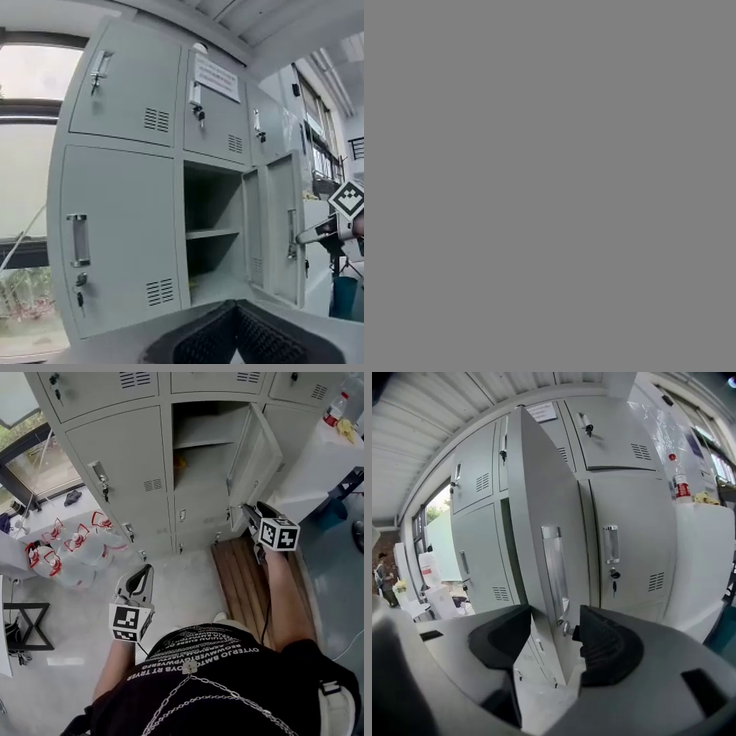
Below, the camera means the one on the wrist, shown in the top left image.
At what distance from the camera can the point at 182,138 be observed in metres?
0.509

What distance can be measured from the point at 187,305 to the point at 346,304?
155.0cm

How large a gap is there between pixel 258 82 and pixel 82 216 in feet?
6.553

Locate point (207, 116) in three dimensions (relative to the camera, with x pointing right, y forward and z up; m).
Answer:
(0.079, 0.572, 0.222)

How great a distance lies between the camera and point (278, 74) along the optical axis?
198.8 cm

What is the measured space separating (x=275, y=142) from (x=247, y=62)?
1265 millimetres

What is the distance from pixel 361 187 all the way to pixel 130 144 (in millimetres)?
519

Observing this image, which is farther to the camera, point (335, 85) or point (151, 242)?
point (335, 85)

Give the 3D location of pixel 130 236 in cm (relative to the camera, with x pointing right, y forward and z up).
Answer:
(-12.3, 38.8, -12.2)

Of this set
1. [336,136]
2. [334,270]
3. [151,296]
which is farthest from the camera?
[336,136]

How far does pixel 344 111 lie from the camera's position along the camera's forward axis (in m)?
4.546

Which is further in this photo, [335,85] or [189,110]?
[335,85]

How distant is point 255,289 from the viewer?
0.482 meters

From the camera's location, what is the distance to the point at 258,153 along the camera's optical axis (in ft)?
2.171

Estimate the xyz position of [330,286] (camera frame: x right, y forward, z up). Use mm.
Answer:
(1038, 744, -727)

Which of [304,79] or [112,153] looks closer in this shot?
[112,153]

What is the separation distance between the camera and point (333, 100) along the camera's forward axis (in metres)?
4.151

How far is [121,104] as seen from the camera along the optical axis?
44.8 cm

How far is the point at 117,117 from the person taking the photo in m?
0.437

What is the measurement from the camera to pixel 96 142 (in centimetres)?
40.3

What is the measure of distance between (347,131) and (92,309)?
814.1cm

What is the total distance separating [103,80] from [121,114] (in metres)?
0.111

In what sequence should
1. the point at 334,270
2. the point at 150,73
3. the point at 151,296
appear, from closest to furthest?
the point at 151,296
the point at 150,73
the point at 334,270
